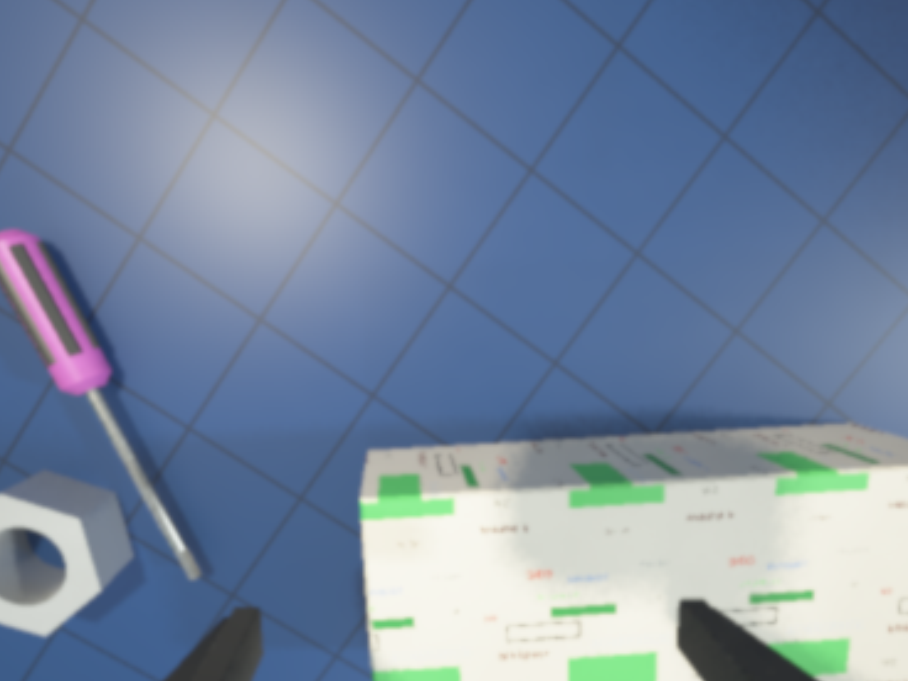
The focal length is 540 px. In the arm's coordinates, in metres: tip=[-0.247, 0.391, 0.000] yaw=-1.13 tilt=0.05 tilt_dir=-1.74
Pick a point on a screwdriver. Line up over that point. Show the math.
Screwdriver: pixel (70, 351)
Going straight down, the gripper lands at: (453, 554)
Error right in the picture ≈ -0.103 m
Error up in the picture ≈ 0.050 m
Picture right, in the arm's axes = (cos(yaw), sin(yaw)) = (cos(-1.13), sin(-1.13)) = (0.427, -0.904)
Picture up, in the arm's axes = (-sin(yaw), cos(yaw)) = (0.904, 0.427)
Move = error right × picture right + error up × picture up = -0.103 × (0.427, -0.904) + 0.050 × (0.904, 0.427) = (0.001, 0.114) m
New position = tip + move = (-0.247, 0.391) + (0.001, 0.114) = (-0.246, 0.505) m
Length of the move = √(0.001² + 0.114²) = 0.114 m
Lined up already (within 0.02 m)? 0.114 ≥ 0.02, so no
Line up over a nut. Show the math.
Nut: pixel (13, 566)
Going straight down, the gripper lands at: (453, 554)
Error right in the picture ≈ -0.130 m
Error up in the picture ≈ -0.016 m
Picture right, in the arm's axes = (cos(yaw), sin(yaw)) = (cos(-1.13), sin(-1.13)) = (0.427, -0.904)
Picture up, in the arm's axes = (-sin(yaw), cos(yaw)) = (0.904, 0.427)
Move = error right × picture right + error up × picture up = -0.130 × (0.427, -0.904) + (-0.016) × (0.904, 0.427) = (-0.070, 0.111) m
New position = tip + move = (-0.247, 0.391) + (-0.070, 0.111) = (-0.317, 0.502) m
Length of the move = √((-0.070)² + 0.111²) = 0.131 m
Lined up already (within 0.02 m)? 0.131 ≥ 0.02, so no
